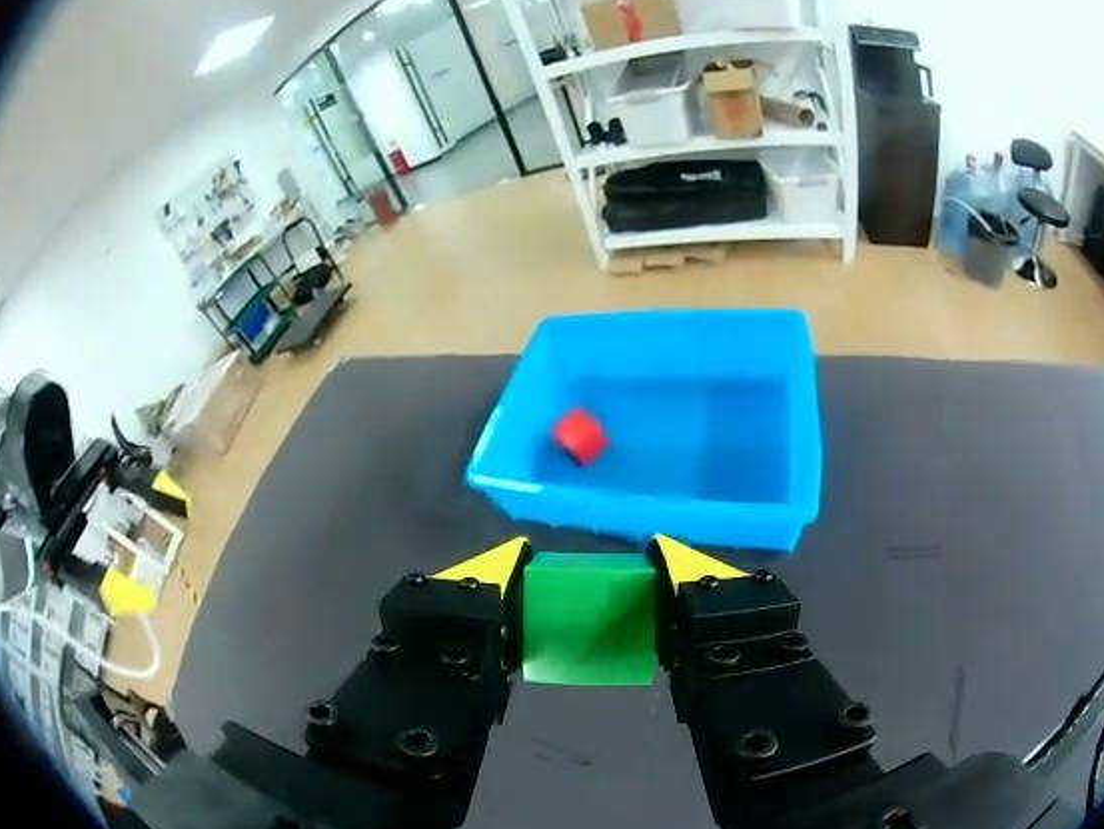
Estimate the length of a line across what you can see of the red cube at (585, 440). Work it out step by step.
True size ≈ 4.3 cm
Edges: (561, 416), (599, 455)
Apparent size = √((599 − 561)² + (455 − 416)²) = 54 px
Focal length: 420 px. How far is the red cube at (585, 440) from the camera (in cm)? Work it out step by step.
Distance from the camera = focal length × true size / apparent size = 420 × 4.3 / 54 = 33.4 cm
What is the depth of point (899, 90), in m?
1.022
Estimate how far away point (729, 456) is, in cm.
31.2
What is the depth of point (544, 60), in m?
2.094
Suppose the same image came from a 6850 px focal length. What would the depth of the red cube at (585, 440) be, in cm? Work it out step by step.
Distance from the camera = focal length × true size / apparent size = 6850 × 4.3 / 54 = 545.5 cm
